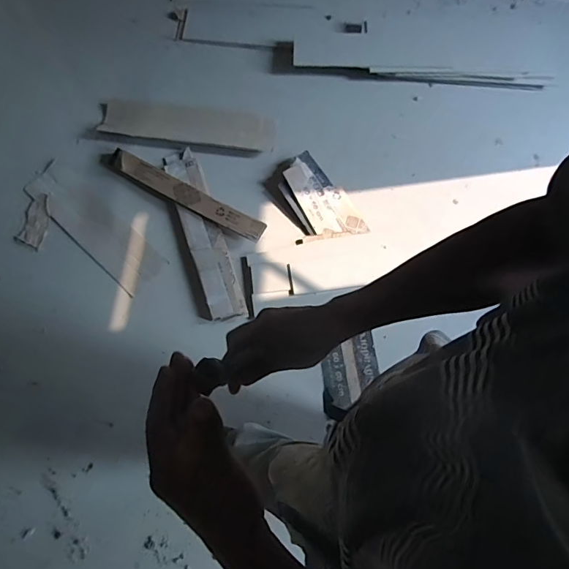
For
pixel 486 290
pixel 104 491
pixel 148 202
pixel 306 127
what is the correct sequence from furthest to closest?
pixel 306 127 → pixel 148 202 → pixel 104 491 → pixel 486 290

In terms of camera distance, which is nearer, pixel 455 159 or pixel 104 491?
pixel 104 491

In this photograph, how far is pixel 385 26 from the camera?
5.621 ft

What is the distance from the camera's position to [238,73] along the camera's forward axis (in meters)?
1.63

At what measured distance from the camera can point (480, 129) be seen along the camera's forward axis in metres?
1.63

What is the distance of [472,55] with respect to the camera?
167.8 centimetres

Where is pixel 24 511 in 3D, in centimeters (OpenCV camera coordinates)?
(-74.4, 65.0, 117.1)

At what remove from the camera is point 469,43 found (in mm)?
1705

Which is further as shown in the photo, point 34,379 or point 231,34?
point 231,34

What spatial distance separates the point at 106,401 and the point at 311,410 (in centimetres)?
62.8

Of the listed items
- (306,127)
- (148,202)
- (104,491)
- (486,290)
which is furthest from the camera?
(306,127)

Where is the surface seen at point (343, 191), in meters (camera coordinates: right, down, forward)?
(0.196, -0.315, 1.479)

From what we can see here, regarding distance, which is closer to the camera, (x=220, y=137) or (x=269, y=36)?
(x=220, y=137)

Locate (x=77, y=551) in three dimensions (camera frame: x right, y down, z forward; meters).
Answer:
(-0.576, 0.743, 1.147)

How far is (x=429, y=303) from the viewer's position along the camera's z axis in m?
0.48

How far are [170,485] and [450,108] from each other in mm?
1696

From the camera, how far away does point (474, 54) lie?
1.68 meters

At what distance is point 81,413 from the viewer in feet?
4.16

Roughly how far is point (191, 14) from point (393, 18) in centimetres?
79.1

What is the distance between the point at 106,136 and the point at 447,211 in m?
1.21

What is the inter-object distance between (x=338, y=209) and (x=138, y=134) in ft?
2.46

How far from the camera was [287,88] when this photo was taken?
5.370 feet

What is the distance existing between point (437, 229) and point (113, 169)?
3.687ft
